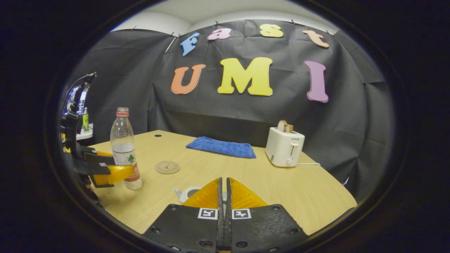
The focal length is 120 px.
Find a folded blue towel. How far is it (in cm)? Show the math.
Location: (221, 147)
Edges: (191, 142), (253, 152)
Apparent size = √((253 - 191)² + (152 - 142)²) = 63 px
True size ≈ 35.2 cm
Depth = focal length × true size / apparent size = 120 × 35.2 / 63 = 67.0 cm
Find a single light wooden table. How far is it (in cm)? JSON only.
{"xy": [299, 189], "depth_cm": 27.2}
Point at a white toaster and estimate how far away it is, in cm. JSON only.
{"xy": [284, 147], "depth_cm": 43.0}
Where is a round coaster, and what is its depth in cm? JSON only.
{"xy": [167, 167], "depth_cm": 36.2}
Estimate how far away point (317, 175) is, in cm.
34.2
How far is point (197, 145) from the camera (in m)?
0.617
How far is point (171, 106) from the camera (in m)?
0.972
